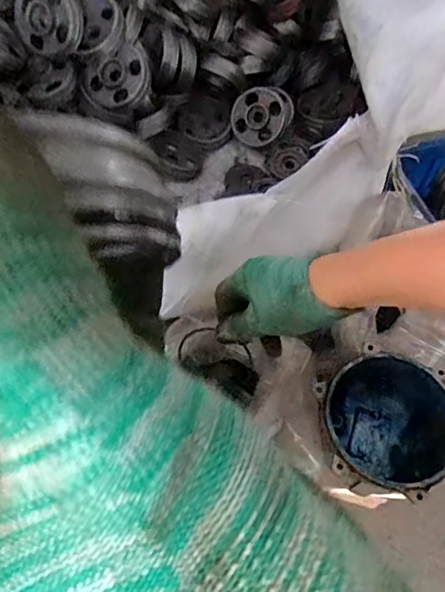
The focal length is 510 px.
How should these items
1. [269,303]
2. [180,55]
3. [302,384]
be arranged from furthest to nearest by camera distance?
[180,55] > [302,384] > [269,303]

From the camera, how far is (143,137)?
0.774 metres

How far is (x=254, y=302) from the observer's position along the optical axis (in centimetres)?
44.6

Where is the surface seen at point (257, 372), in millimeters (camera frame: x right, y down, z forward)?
(38, 83, 544)

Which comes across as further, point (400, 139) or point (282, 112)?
point (282, 112)

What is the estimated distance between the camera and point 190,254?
1.720ft

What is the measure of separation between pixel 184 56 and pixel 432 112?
0.374 m

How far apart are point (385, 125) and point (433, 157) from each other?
206 mm

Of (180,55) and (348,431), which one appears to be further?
(180,55)

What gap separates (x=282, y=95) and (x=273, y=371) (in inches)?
19.54

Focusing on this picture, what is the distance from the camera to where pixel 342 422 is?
1.917 feet

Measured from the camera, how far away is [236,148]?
85.8 cm

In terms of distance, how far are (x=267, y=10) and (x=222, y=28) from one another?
7.6 centimetres

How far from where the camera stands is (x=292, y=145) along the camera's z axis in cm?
82.8

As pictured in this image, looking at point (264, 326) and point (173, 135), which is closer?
point (264, 326)

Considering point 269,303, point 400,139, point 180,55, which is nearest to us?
point 269,303

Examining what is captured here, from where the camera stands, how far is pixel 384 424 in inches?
23.35

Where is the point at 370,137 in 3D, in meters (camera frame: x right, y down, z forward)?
(0.195, -0.207, 0.677)

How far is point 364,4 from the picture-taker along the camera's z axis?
722 mm

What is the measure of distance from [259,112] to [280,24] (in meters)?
0.158

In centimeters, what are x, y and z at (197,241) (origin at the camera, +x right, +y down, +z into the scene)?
(-2.5, -5.4, 51.7)

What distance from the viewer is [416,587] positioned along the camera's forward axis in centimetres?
62.9

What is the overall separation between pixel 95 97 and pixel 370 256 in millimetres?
516
